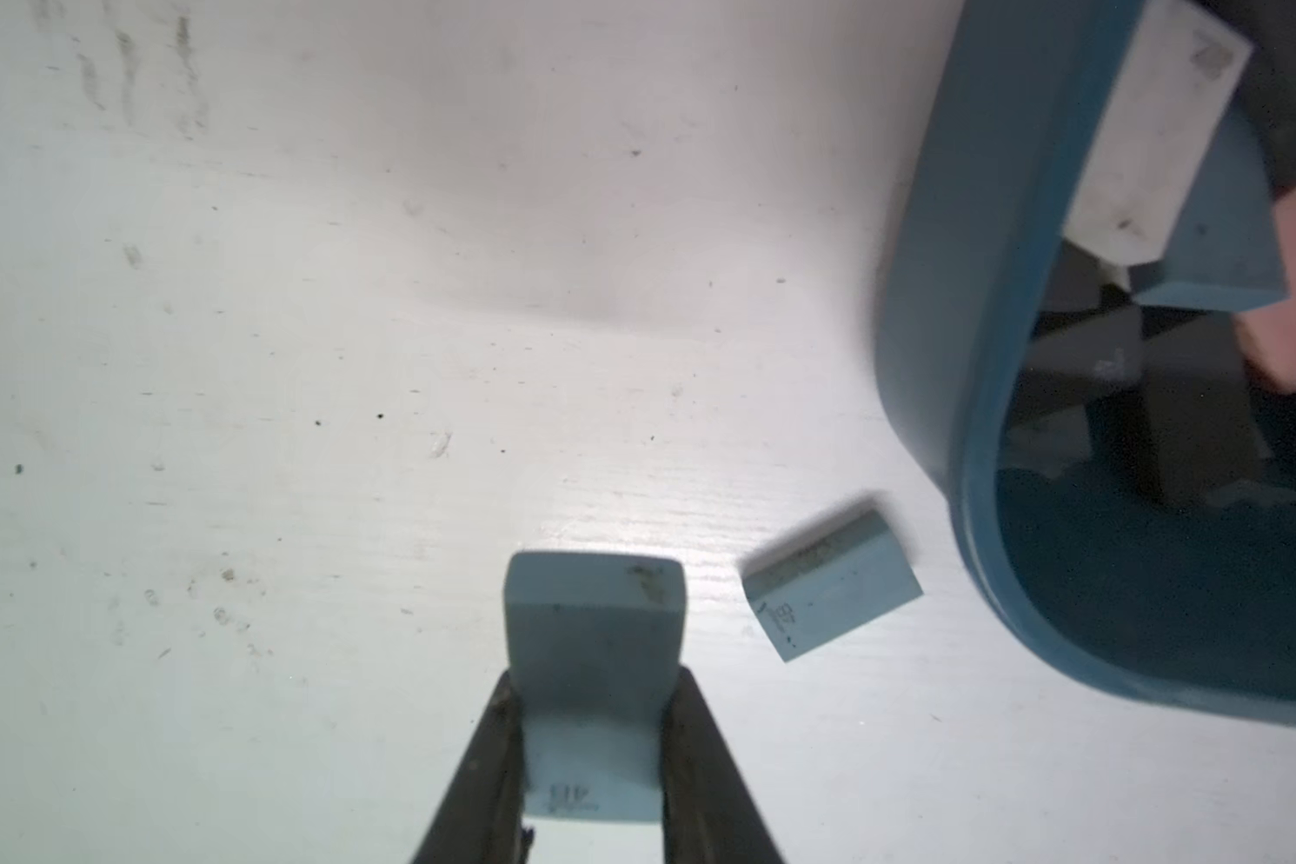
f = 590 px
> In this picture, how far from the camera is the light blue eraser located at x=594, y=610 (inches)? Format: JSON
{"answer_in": 3.1}
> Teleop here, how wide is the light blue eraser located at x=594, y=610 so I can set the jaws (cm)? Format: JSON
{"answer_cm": 2.3}
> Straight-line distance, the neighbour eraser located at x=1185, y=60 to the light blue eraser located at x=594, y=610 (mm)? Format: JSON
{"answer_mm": 144}
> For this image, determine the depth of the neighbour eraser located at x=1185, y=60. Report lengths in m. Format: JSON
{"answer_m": 0.111}
